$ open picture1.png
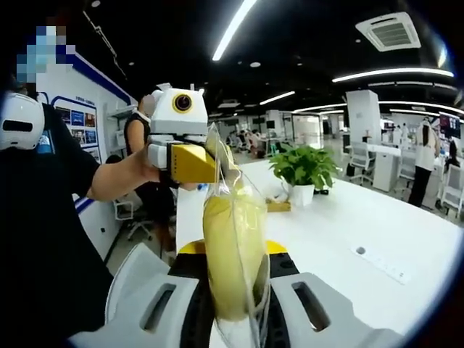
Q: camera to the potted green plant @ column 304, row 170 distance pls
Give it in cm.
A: Approximately 65 cm
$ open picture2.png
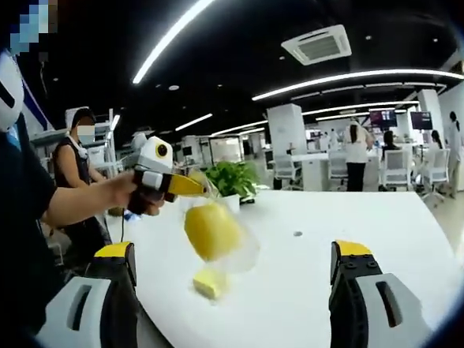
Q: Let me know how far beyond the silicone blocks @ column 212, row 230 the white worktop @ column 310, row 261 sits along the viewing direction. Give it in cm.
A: Approximately 24 cm
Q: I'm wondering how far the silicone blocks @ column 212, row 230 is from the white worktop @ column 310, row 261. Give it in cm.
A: Approximately 42 cm
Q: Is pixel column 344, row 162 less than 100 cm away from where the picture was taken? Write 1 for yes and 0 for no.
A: 0
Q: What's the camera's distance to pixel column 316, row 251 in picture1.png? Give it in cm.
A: Approximately 42 cm
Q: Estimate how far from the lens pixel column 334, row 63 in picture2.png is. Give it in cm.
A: Approximately 244 cm
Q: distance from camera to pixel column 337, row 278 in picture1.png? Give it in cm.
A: Approximately 29 cm
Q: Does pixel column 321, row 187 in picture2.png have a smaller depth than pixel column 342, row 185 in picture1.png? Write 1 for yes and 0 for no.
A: 0
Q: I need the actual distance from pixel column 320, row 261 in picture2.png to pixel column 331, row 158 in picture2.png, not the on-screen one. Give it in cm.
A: Approximately 299 cm
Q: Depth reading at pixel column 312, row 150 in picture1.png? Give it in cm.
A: Approximately 66 cm
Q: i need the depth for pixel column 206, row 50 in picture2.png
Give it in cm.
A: Approximately 212 cm
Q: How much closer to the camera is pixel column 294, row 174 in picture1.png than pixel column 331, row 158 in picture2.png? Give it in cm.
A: 215 cm
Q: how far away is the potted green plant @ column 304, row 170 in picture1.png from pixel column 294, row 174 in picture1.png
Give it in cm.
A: Approximately 5 cm
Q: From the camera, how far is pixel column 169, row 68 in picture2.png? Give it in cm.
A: Approximately 241 cm
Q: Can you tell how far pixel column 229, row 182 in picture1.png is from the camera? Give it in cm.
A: Approximately 8 cm
